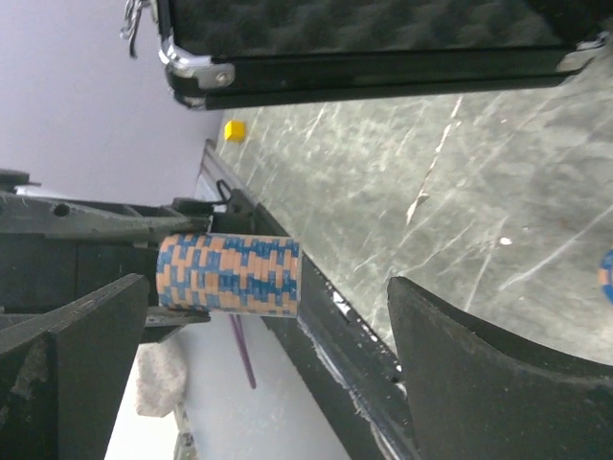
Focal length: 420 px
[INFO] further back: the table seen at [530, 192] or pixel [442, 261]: Pixel [442, 261].
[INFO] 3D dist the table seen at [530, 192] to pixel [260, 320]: 396 mm.
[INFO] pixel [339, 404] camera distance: 415 mm.
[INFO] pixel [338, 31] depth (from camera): 184 mm.
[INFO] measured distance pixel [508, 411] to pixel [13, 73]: 777 mm.
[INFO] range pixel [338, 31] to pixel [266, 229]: 397 mm.
